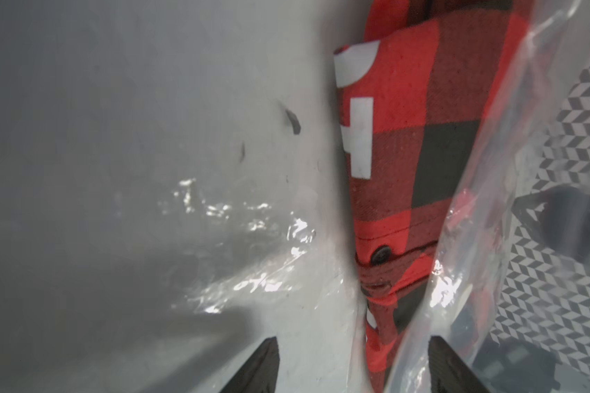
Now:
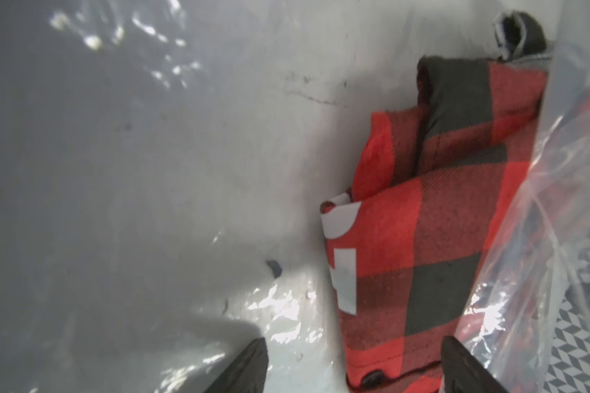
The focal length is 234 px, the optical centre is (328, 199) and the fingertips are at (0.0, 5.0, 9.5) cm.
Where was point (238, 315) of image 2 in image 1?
[255, 169]
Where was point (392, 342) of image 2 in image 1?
[400, 213]
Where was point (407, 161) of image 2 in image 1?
[420, 5]
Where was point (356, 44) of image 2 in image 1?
out of view
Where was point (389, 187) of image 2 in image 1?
[406, 26]
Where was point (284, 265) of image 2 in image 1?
[301, 121]
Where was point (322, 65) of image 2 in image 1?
out of view
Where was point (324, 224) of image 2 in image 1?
[337, 72]
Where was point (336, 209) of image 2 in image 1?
[352, 48]
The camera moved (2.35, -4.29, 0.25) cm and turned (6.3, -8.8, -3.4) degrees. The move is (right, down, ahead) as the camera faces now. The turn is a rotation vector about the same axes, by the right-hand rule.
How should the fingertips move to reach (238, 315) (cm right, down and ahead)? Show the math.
Match in image 1: (255, 169)
Lens distortion: small
Corrected for the turn = (255, 169) rotated by (-6.3, 8.8, 3.4) degrees = (294, 192)
Parallax in y = 192 - 315 = -123 px
Pixels from centre = 192 - 199 = -7 px
Depth = (focal length * move down - pixels from centre * move ahead) / parallax = (234 * (-4.29) - (-7) * 0.25) / (-123) = (-1003.86 - (-1.75)) / (-123) = -1002.11 / (-123) = 8.1 cm
Right of the camera ~ -3.1 cm
Down from the camera ~ 3.8 cm
From the fingertips = (right, down, depth) - fingertips = (-3.1, 3.8, 8.1) - (0.0, 5.0, 9.5) = (-3.1, -1.2, -1.4) cm
Would closing now pinch that exact spot? maybe
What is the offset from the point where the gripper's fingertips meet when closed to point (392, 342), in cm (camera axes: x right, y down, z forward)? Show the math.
Match in image 1: (400, 213)
Lens distortion: small, but non-square pixels can throw off triangulation
Depth by eye ~ 10.6 cm
Right of the camera ~ 2.9 cm
Down from the camera ~ 6.1 cm
From the fingertips = (right, down, depth) - fingertips = (2.9, 6.1, 10.6) - (0.0, 5.0, 9.5) = (2.9, 1.1, 1.1) cm
Would closing now pinch that exact spot? maybe
